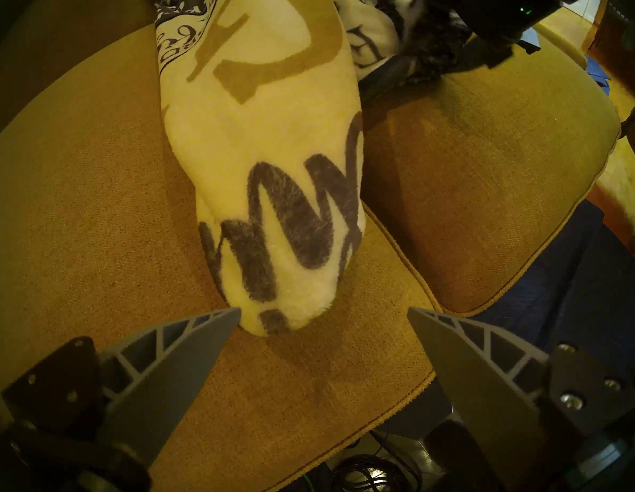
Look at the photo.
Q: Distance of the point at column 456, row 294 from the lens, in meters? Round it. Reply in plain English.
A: The point at column 456, row 294 appears at a camera distance of 0.24 meters.
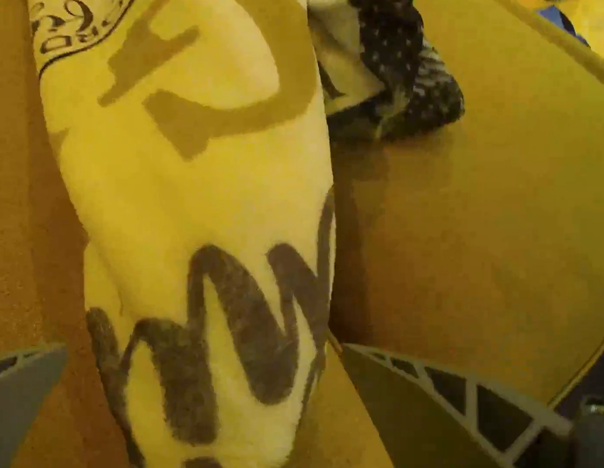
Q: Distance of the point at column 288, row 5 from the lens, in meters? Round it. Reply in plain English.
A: The point at column 288, row 5 appears at a camera distance of 0.24 meters.
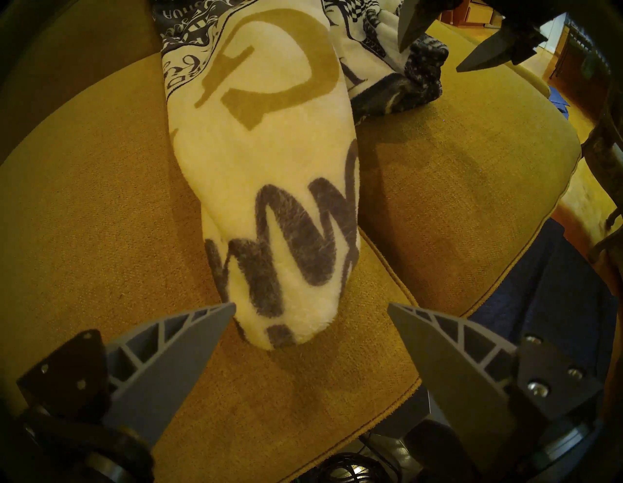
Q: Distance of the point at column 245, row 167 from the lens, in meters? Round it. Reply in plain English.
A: The point at column 245, row 167 appears at a camera distance of 0.14 meters.
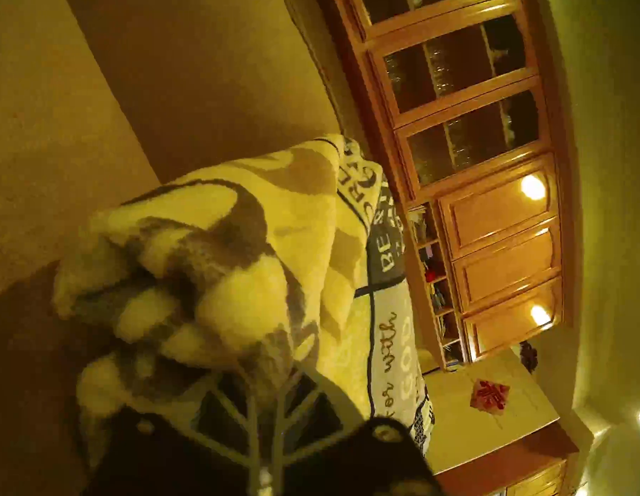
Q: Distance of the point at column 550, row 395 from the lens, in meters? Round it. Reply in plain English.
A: The point at column 550, row 395 appears at a camera distance of 3.05 meters.
